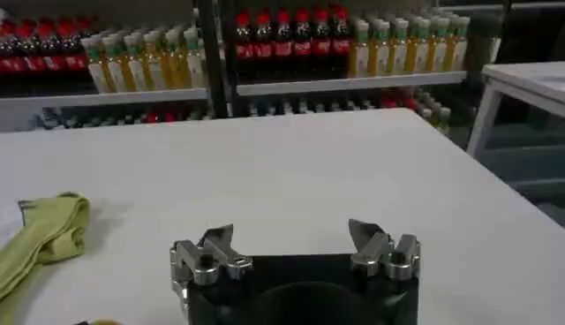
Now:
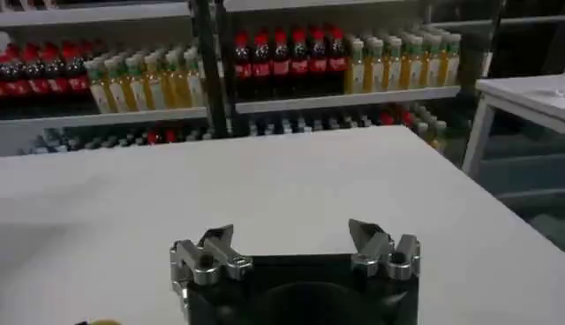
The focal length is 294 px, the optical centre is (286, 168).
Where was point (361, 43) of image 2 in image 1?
[366, 25]
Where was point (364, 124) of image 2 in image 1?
[367, 108]
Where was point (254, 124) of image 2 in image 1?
[255, 107]
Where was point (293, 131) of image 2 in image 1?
[294, 113]
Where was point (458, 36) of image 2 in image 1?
[466, 19]
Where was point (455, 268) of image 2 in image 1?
[458, 252]
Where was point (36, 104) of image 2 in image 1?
[33, 82]
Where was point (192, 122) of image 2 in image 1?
[192, 104]
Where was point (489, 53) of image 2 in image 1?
[497, 39]
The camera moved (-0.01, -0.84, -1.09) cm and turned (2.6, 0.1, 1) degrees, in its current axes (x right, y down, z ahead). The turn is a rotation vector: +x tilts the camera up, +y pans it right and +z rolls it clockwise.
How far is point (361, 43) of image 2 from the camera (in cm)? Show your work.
Match in image 1: (366, 25)
Lens distortion: small
With the camera's turn undone = (366, 25) rotated by (-2.6, -0.1, -1) degrees = (361, 40)
Shift in y = 40 - 43 = -3 px, too small to triangulate
Estimated depth: about 108.4 cm
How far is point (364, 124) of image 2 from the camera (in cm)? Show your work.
Match in image 1: (367, 108)
Lens distortion: small
With the camera's turn undone = (367, 108) rotated by (-2.6, -0.1, -1) degrees = (365, 120)
Shift in y = 120 - 124 = -4 px, too small to triangulate
Estimated depth: about 127.4 cm
